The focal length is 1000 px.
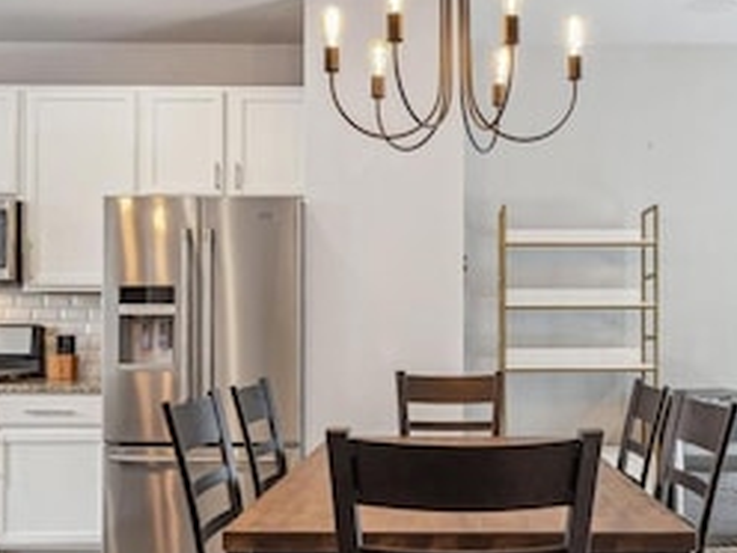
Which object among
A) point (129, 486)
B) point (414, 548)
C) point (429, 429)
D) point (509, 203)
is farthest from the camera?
point (509, 203)

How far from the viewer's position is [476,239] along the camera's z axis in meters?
5.47

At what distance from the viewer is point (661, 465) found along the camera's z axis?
2.63 metres

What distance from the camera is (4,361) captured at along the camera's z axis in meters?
5.32

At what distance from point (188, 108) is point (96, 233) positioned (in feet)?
2.55

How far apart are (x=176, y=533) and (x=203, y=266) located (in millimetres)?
1224

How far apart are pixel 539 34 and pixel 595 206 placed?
3.14 ft

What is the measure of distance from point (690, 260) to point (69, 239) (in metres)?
3.27

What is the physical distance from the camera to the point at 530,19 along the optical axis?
5136mm

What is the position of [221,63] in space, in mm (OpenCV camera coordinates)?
(-780, -1137, 5652)

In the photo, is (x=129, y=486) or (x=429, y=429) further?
(x=129, y=486)

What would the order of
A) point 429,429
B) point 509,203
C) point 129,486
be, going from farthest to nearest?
point 509,203 → point 129,486 → point 429,429

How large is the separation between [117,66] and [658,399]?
3896 millimetres

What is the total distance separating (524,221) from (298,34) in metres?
1.55

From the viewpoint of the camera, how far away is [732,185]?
5424mm

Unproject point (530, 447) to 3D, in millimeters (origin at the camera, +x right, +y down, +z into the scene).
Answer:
(245, 258, 1473)

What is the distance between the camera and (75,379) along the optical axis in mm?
5382

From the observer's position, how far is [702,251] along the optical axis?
5407mm

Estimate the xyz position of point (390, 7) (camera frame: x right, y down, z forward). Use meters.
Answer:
(0.06, -0.66, 2.53)

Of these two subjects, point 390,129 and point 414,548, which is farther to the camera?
point 390,129

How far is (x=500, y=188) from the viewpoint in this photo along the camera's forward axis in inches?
216

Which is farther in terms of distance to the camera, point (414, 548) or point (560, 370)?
point (560, 370)

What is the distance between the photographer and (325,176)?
4822mm
